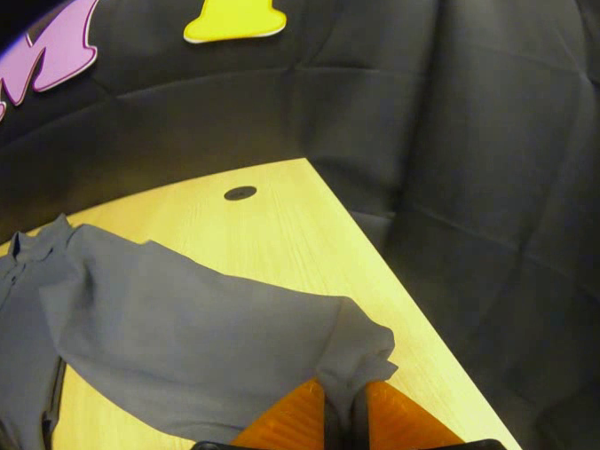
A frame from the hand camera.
Measured in 3D, the distance from the spot at 396,436 to the sleeve at 194,336 is 16.5 centimetres.
The photo places the sleeve at 194,336 at a depth of 18.8 centimetres.
The estimated depth of the spot at 219,431 from the camera is 11.9 centimetres.
With the spot at 364,297 set to zero depth, the spot at 555,324 sits at 8.8 centimetres.
